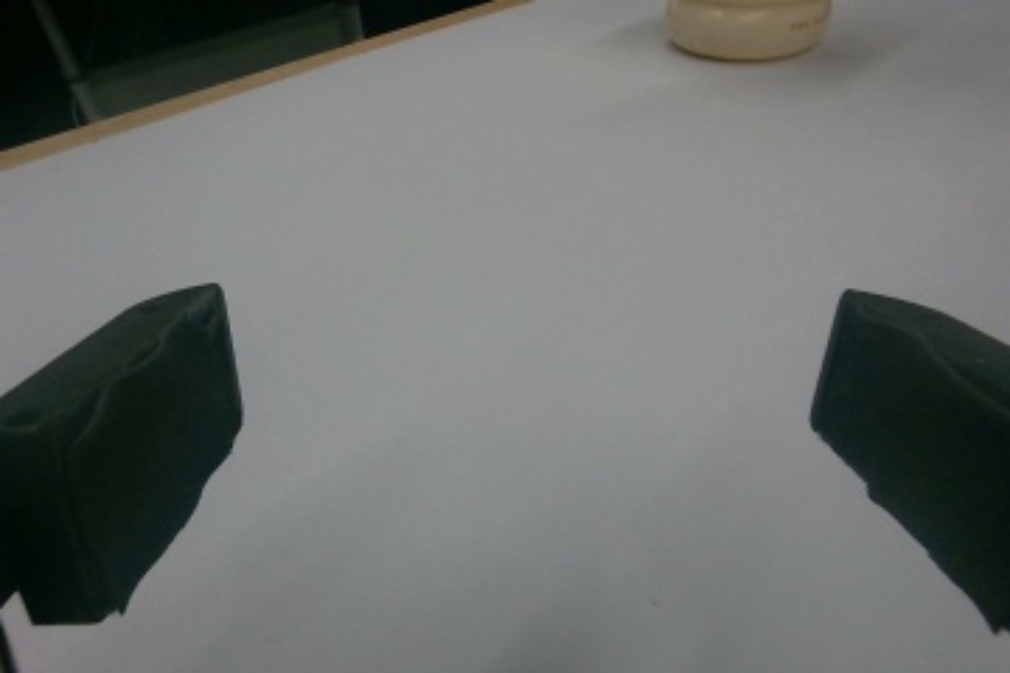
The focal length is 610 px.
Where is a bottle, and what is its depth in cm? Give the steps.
Position in the image: (725, 29)
Edge pixels: (671, 30), (823, 30)
Size in the image = 823 - 671 = 152 px
True size ~ 9.4 cm
Depth = focal length * true size / size in the image = 610 * 9.4 / 152 = 37.7 cm
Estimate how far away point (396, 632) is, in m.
0.135
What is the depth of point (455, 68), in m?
0.428
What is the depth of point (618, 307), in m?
0.217
